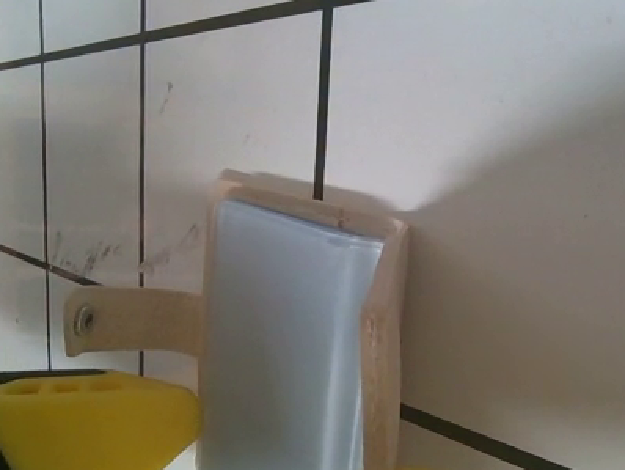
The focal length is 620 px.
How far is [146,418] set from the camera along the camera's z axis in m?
0.190

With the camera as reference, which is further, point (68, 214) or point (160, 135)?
point (68, 214)

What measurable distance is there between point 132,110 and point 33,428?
0.121m

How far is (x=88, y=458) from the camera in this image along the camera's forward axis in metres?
0.187

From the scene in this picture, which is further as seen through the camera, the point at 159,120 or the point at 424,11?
the point at 159,120

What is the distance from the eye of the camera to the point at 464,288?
0.438 ft

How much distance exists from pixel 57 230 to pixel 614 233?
266 millimetres

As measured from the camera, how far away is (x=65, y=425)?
0.184 m

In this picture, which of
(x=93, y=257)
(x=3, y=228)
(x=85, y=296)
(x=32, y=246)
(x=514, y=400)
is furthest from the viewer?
(x=3, y=228)

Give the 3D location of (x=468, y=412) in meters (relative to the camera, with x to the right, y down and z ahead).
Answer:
(0.035, 0.039, 0.133)

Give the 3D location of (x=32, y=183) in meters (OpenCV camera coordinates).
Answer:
(-0.141, -0.026, 0.328)

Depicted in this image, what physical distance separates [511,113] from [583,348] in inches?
1.91

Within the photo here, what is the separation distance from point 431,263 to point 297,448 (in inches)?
2.49

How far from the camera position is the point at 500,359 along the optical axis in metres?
0.127

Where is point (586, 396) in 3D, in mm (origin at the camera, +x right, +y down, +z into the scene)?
(52, 31, 113)

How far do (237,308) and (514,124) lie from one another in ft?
0.309

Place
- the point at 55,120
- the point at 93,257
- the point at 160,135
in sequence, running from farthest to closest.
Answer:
1. the point at 55,120
2. the point at 93,257
3. the point at 160,135

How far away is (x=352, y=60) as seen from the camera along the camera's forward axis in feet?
0.514

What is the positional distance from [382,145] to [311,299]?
0.042 m

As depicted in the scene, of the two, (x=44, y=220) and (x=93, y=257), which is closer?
(x=93, y=257)

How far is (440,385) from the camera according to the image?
13.9 cm

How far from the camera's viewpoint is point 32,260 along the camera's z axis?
13.20 inches

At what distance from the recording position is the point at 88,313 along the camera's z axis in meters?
0.198
